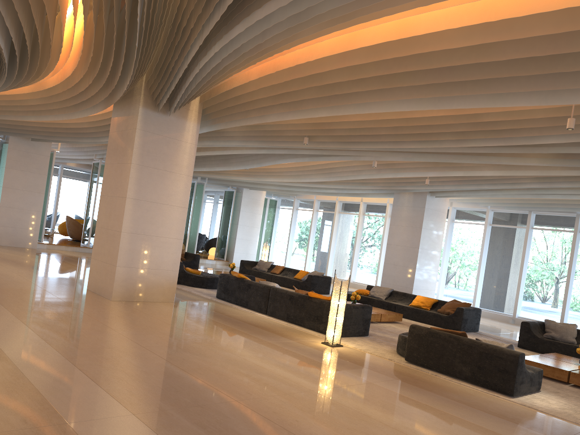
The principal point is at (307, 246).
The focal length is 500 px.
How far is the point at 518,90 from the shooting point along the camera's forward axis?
18.5ft

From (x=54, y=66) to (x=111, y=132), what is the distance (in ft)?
4.99

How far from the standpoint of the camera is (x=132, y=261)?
30.3ft

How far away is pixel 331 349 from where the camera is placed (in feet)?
25.0

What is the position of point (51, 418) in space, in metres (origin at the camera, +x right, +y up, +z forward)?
(-1.88, -1.27, 3.69)

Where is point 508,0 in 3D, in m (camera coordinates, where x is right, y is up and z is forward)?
(1.89, 2.32, 4.73)

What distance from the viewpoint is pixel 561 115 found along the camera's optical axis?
6.80 meters

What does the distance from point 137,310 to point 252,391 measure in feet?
13.6

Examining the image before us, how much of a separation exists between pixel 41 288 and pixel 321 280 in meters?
8.23

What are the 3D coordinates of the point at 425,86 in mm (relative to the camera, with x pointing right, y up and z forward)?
(1494, 2016, 6346)

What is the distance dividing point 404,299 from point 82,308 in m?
8.33

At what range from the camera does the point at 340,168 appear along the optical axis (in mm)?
14175

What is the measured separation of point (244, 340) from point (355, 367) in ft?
5.70

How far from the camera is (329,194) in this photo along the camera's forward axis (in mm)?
19735

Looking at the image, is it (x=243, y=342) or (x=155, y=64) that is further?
(x=155, y=64)

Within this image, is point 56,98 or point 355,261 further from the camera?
point 355,261

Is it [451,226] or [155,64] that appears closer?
[155,64]

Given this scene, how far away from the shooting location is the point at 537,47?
199 inches

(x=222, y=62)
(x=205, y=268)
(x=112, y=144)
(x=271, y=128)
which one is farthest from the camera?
(x=205, y=268)

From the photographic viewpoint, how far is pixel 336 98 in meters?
7.29

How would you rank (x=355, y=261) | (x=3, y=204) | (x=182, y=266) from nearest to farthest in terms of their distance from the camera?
(x=182, y=266), (x=3, y=204), (x=355, y=261)

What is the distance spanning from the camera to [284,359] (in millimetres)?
6575

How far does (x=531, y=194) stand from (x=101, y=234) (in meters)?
10.2
